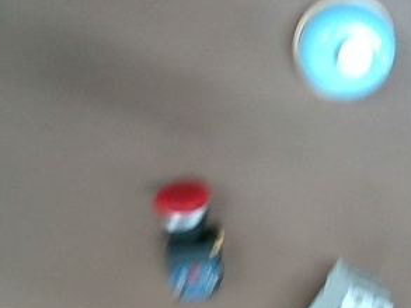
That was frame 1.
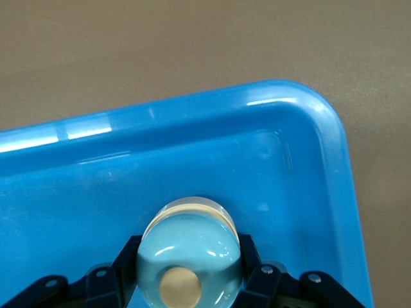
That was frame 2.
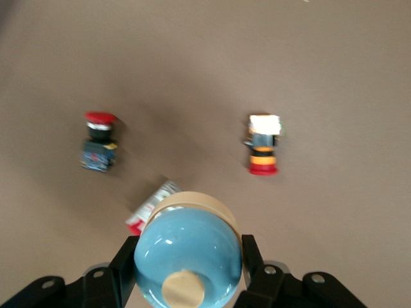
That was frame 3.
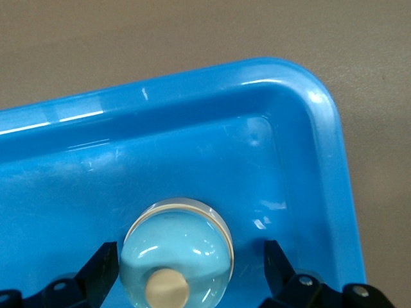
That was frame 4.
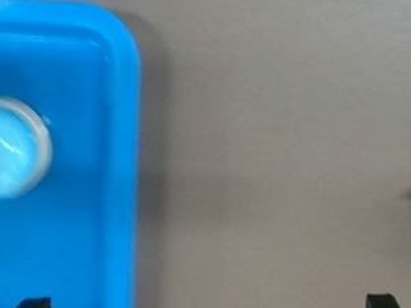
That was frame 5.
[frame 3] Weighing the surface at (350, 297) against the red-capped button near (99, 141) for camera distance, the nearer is the surface at (350, 297).
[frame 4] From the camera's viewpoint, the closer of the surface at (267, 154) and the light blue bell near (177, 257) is the light blue bell near (177, 257).
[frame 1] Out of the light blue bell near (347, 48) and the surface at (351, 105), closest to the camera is the light blue bell near (347, 48).
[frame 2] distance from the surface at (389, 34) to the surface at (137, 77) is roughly 0.16 metres
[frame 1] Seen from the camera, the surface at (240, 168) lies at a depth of 0.38 metres.
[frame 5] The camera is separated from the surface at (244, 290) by 0.38 metres.
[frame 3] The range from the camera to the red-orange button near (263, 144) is 0.31 metres.
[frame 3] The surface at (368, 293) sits 0.36 metres from the camera.
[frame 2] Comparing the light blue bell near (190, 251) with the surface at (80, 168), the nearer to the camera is the light blue bell near (190, 251).
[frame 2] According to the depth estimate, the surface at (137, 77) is 0.16 metres from the camera.
